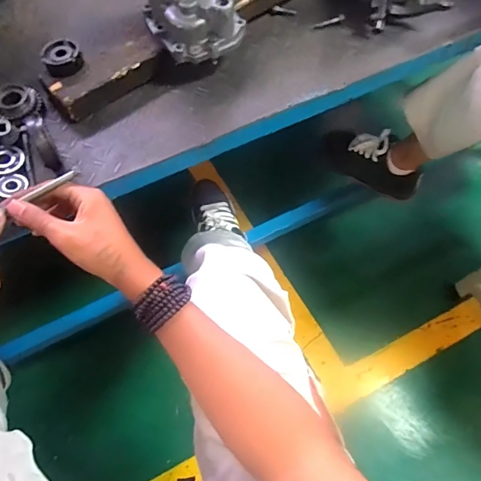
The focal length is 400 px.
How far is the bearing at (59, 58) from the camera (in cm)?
60.6
